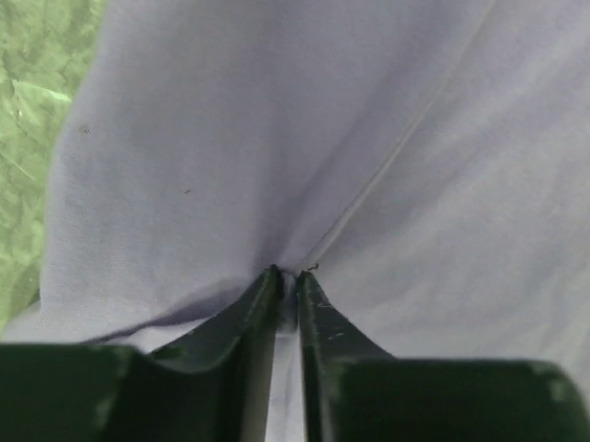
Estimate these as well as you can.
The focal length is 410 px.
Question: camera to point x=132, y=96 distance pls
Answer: 13.0 centimetres

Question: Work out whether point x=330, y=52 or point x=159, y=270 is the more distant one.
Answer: point x=159, y=270

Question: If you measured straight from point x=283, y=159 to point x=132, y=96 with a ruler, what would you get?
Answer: 5.2 centimetres

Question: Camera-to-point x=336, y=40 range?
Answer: 13.0 centimetres

